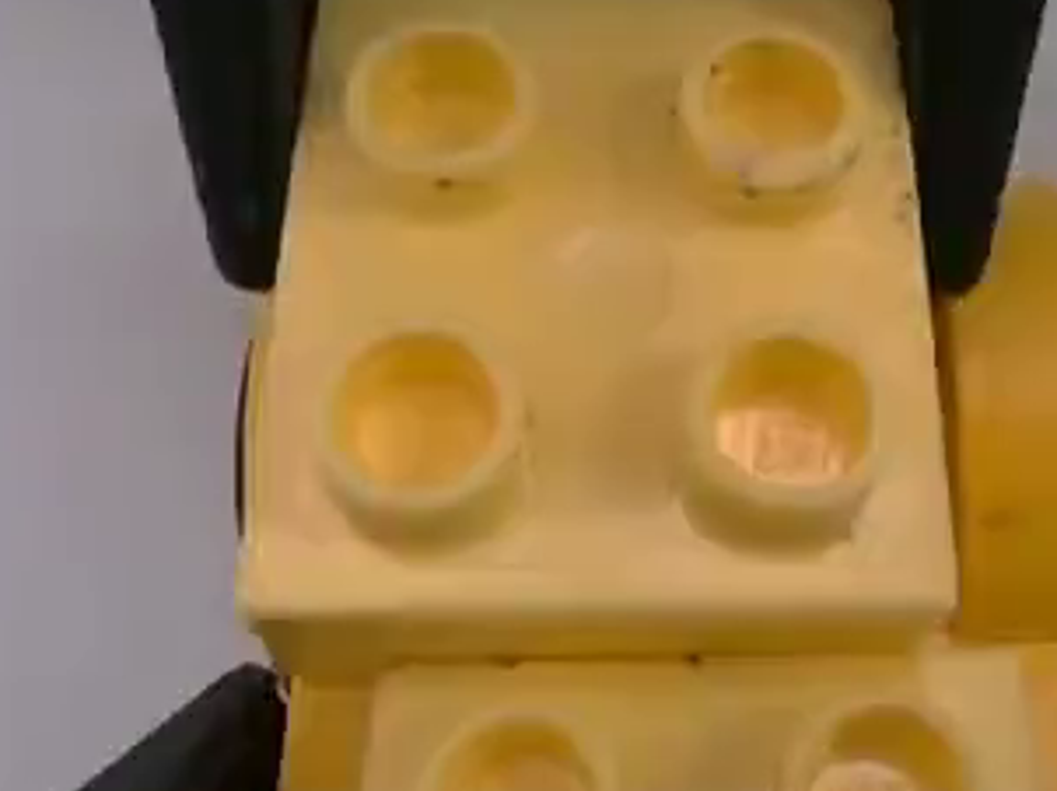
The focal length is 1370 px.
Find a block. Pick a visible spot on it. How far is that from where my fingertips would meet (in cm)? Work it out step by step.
Where the fingertips would meet: pixel (719, 736), depth ≈ 9.5 cm
Block: pixel (600, 376), depth ≈ 6.5 cm
Forward = object depth − fingertip depth = 6.5 − 9.5 = -3.0 cm
Right of the fingertips ≈ -0.6 cm
Down from the fingertips ≈ -2.8 cm
Total distance = √(forward² + right² + down²) = √((-3.0)² + (-0.6)² + (-2.8)²) = 4.1 cm
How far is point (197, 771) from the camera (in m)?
0.07
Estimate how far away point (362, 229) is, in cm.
6.8
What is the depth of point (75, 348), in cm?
12.3
